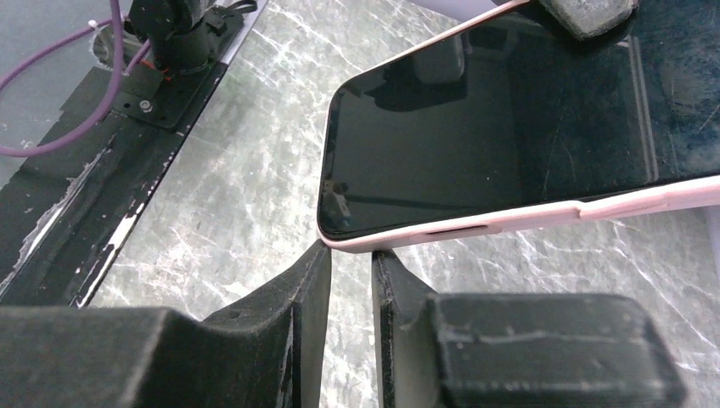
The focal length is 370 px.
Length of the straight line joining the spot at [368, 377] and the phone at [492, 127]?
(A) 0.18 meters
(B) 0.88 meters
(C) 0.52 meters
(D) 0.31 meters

D

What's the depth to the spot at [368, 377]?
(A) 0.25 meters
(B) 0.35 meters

B

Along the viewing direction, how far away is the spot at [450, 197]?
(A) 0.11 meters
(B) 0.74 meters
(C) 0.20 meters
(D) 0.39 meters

A

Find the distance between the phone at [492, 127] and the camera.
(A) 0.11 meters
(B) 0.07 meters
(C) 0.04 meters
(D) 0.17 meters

A

